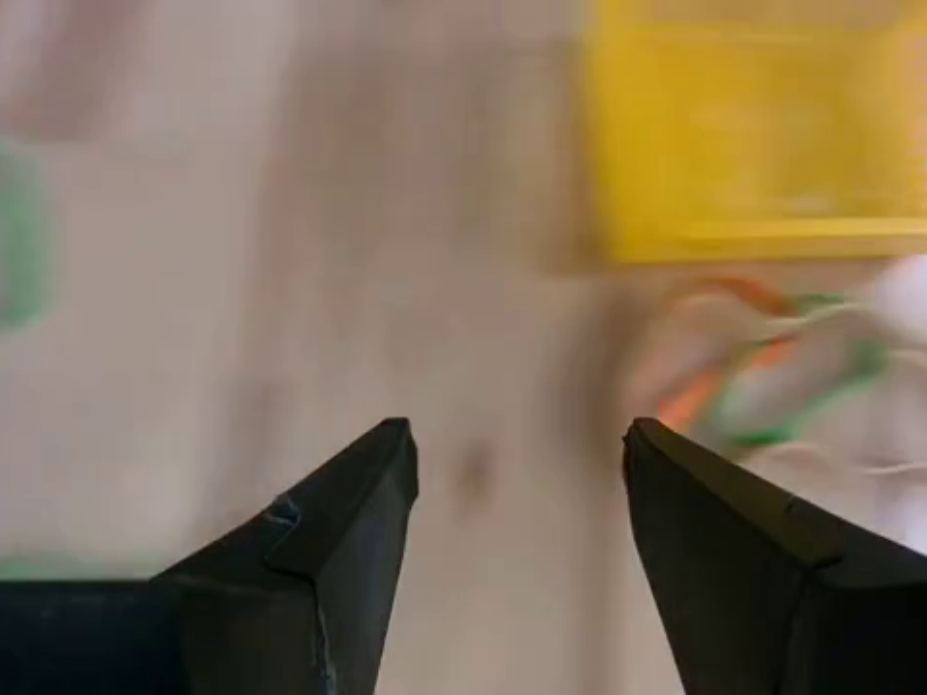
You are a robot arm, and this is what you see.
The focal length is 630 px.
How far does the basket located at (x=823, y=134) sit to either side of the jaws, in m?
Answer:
right 0.125
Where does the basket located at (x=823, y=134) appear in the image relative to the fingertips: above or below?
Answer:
above
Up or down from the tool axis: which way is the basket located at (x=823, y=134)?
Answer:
up
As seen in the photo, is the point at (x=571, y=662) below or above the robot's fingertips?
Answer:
below
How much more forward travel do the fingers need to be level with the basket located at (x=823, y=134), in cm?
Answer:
15.6
